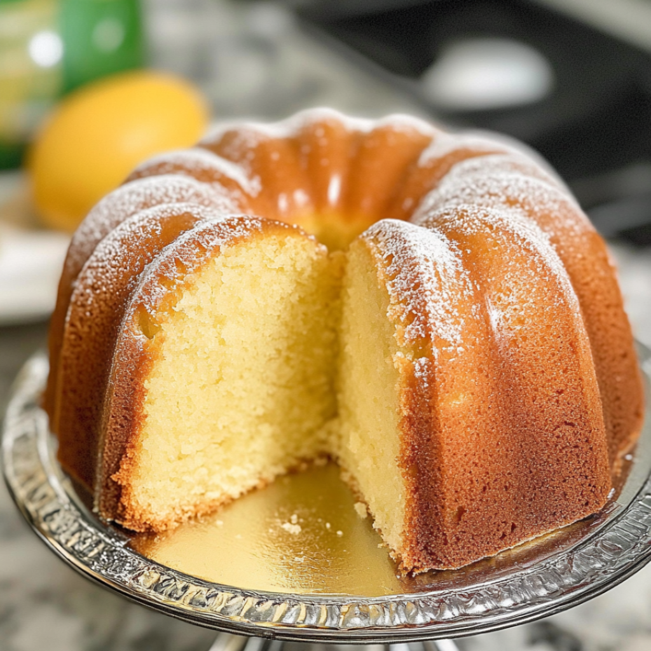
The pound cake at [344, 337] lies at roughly 48.6 cm from the camera.
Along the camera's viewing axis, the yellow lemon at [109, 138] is 68.6 cm out.
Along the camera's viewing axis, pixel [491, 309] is 43.6 cm out.
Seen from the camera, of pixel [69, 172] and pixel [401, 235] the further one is pixel [69, 172].
